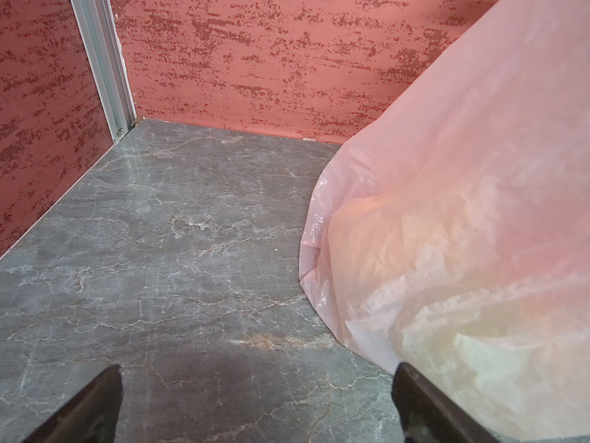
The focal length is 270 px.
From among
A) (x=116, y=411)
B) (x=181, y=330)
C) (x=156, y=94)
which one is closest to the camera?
(x=116, y=411)

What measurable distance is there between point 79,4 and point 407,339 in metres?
0.484

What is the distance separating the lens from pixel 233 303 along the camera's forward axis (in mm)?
215

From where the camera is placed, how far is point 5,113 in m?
0.241

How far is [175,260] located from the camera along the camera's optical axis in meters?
0.234

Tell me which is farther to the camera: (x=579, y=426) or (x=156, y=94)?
(x=156, y=94)

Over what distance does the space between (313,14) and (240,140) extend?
172mm

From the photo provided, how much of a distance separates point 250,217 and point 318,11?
0.256m

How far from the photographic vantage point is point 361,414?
0.584ft

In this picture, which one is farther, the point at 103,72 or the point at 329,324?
the point at 103,72

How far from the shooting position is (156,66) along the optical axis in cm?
38.6

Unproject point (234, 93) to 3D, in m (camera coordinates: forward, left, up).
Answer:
(0.411, 0.095, 0.183)

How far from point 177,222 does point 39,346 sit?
5.49 inches

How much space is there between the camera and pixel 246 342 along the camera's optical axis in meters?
0.195

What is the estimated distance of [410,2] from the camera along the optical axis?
0.343m

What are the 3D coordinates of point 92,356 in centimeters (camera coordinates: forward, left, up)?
(16.8, 13.8, -8.6)

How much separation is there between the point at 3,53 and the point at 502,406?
46.1 centimetres

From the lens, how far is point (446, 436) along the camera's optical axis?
0.074 m

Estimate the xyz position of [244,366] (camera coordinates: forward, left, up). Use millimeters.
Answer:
(183, 36, -93)

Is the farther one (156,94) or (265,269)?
(156,94)

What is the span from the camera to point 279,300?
0.735 feet

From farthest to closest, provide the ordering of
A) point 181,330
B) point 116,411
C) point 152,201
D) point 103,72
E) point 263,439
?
1. point 103,72
2. point 152,201
3. point 181,330
4. point 263,439
5. point 116,411

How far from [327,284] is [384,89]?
30.0 cm
